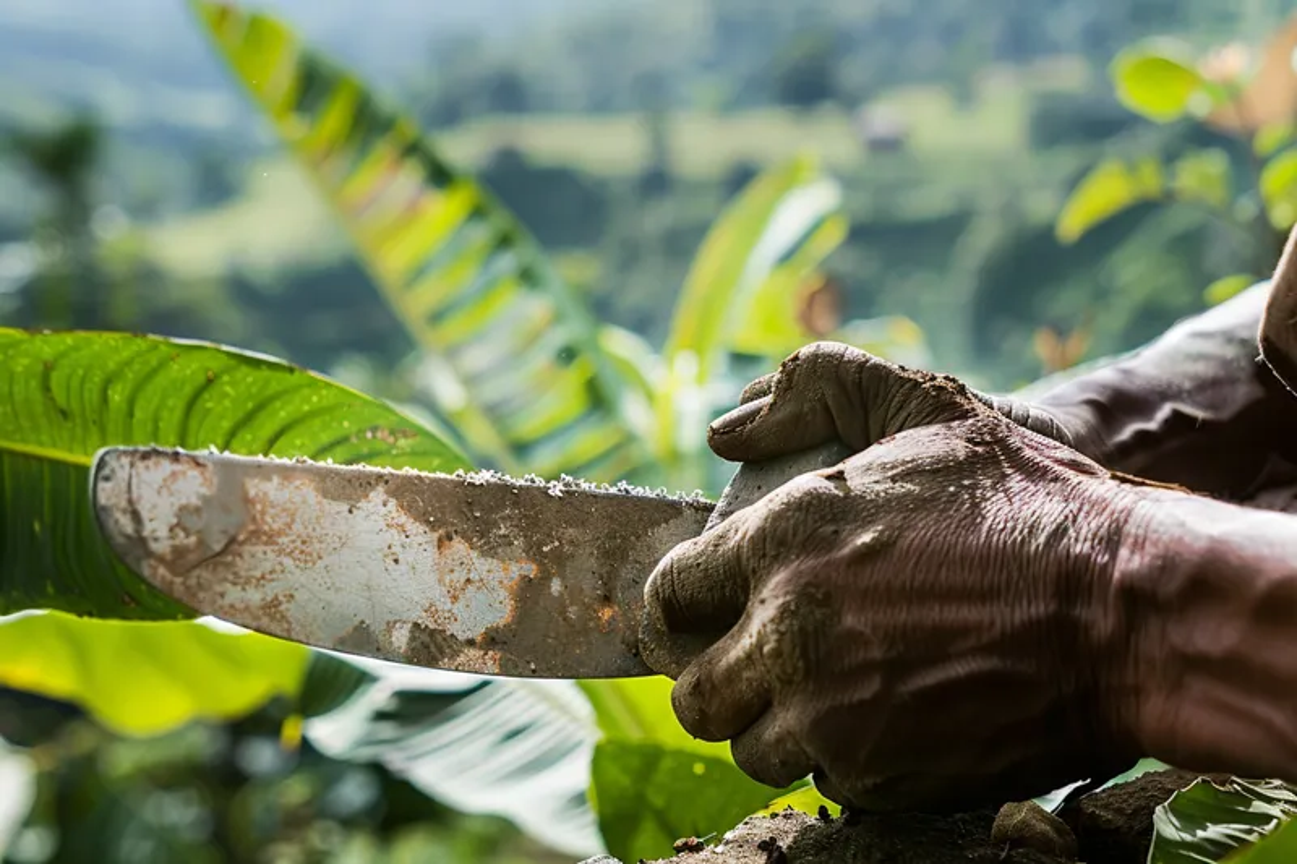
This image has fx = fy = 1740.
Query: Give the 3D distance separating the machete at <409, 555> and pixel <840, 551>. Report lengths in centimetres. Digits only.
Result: 14.2
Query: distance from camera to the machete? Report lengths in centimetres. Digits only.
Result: 54.0
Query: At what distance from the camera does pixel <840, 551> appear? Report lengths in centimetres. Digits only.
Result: 47.6
